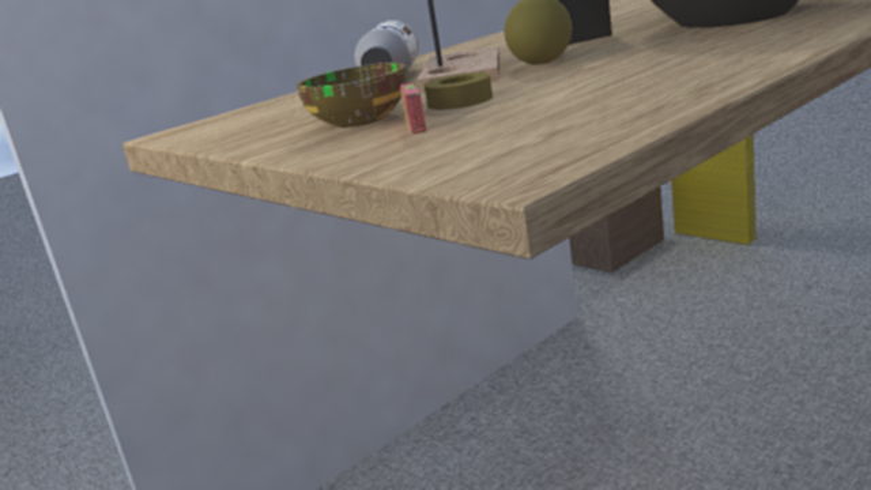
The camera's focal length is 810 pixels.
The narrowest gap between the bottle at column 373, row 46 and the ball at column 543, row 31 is 10.2 cm.
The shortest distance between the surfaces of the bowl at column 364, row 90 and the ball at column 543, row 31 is 14.2 cm.
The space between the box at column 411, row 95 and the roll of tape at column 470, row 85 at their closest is 2.8 cm.
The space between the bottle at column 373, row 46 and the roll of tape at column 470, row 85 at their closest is 10.4 cm.
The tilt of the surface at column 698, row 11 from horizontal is 46 deg.
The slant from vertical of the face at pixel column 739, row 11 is 44 deg.
